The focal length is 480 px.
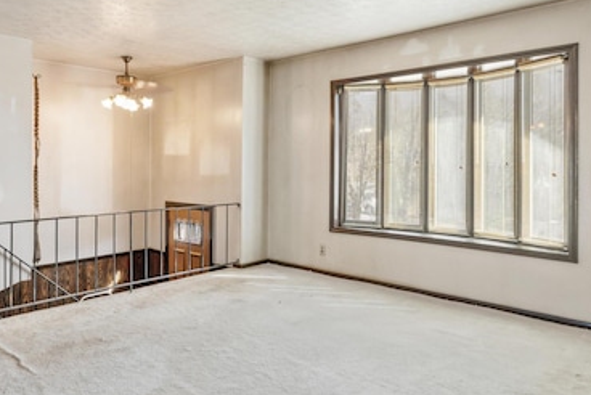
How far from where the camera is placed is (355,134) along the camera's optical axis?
18.0ft

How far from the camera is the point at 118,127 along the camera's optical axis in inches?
270

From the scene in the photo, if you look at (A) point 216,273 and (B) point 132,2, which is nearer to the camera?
(B) point 132,2

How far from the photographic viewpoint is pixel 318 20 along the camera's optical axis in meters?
4.28

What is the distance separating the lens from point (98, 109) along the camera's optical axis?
659 cm

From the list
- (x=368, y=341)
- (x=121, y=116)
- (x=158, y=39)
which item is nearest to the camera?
(x=368, y=341)

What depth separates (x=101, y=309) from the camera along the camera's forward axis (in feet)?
14.2

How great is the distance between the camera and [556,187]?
4.06 meters

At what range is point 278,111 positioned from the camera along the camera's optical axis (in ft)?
19.7

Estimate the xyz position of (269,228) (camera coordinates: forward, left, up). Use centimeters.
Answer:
(621, 34, -39)

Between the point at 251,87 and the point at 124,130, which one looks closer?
the point at 251,87

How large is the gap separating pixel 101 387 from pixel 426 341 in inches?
86.1

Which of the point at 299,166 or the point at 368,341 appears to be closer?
the point at 368,341

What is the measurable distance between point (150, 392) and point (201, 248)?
3752 millimetres

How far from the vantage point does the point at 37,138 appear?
602 centimetres

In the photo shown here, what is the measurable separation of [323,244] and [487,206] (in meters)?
1.91

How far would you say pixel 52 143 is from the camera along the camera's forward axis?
6.18 m

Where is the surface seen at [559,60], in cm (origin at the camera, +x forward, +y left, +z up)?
(393, -218, 114)

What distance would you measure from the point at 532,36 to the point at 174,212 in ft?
16.5

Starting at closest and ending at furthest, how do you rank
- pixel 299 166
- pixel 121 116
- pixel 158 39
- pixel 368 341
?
pixel 368 341 → pixel 158 39 → pixel 299 166 → pixel 121 116

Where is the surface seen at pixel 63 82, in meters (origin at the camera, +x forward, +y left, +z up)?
(6.19, 3.03, 1.51)

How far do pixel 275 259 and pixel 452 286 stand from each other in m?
2.33

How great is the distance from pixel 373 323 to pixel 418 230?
142 centimetres
